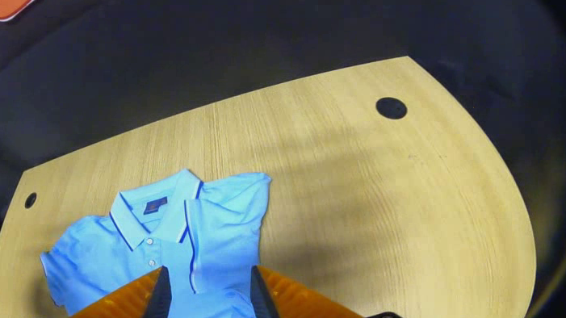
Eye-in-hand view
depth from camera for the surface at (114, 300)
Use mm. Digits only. 82
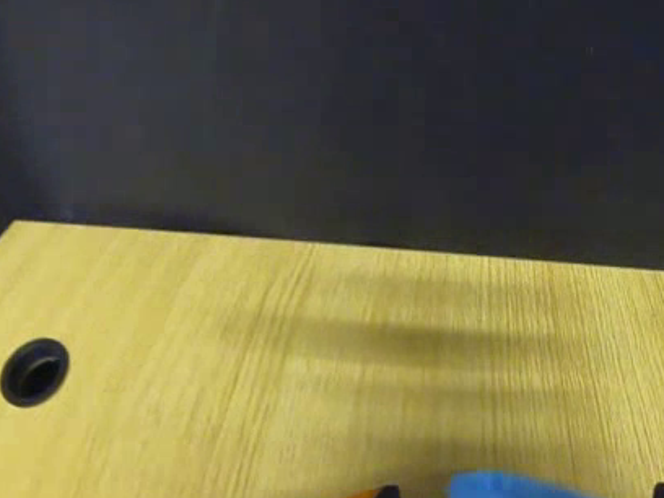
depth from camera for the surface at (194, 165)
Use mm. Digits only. 310
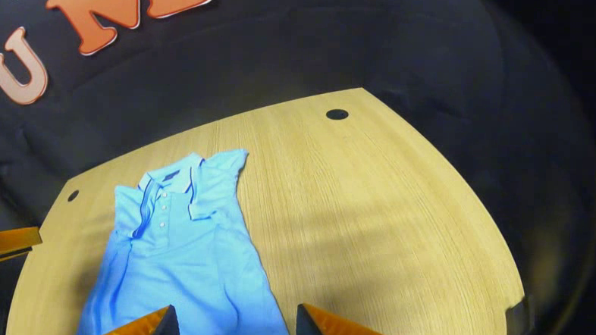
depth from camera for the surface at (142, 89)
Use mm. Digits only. 503
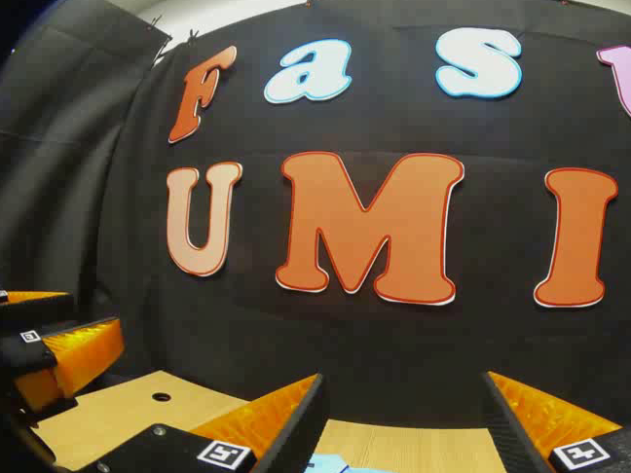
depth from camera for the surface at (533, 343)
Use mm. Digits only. 456
